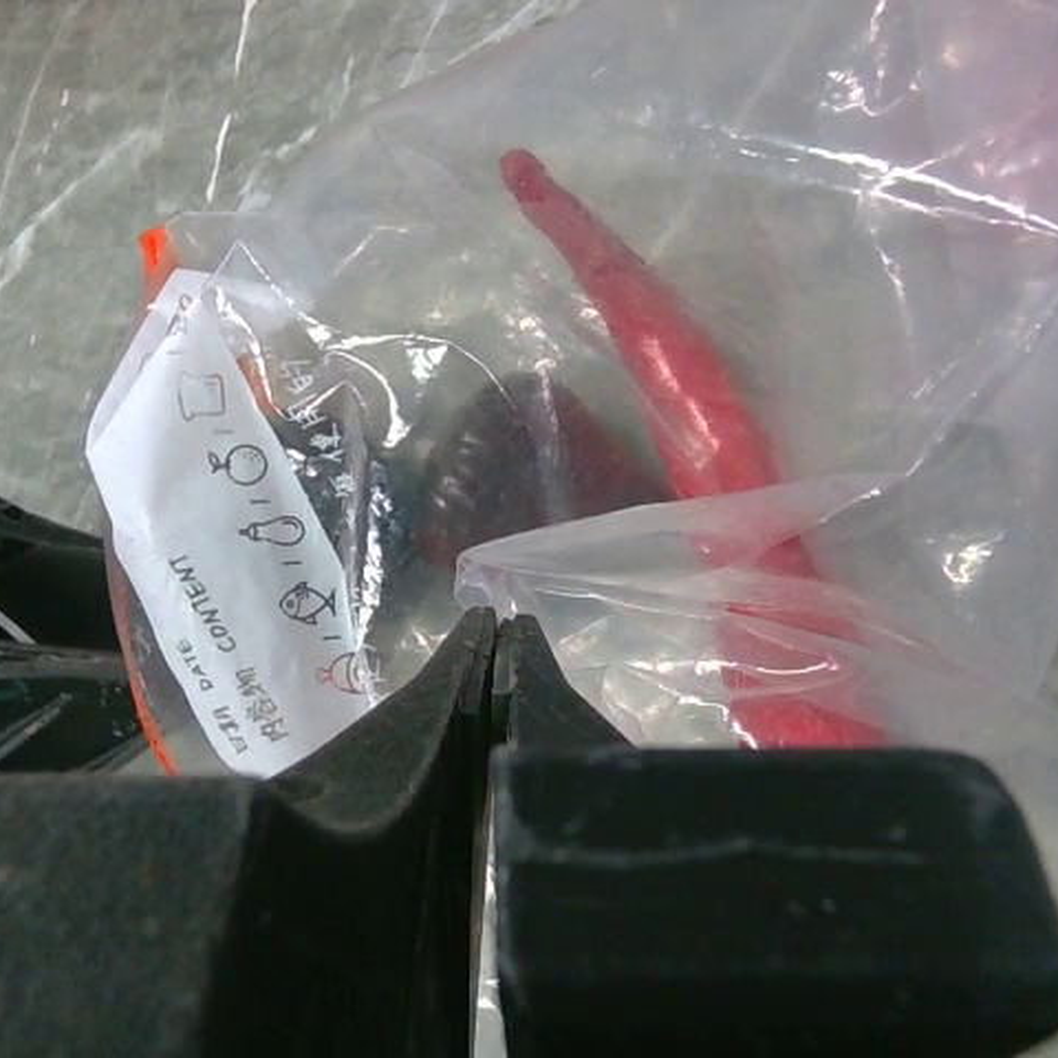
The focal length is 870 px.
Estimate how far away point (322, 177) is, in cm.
26.3
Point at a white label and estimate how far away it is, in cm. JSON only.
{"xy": [256, 554], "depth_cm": 17.7}
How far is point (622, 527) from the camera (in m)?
0.19
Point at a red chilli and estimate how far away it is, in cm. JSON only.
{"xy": [706, 426], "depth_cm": 19.0}
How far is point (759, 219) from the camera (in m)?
0.20
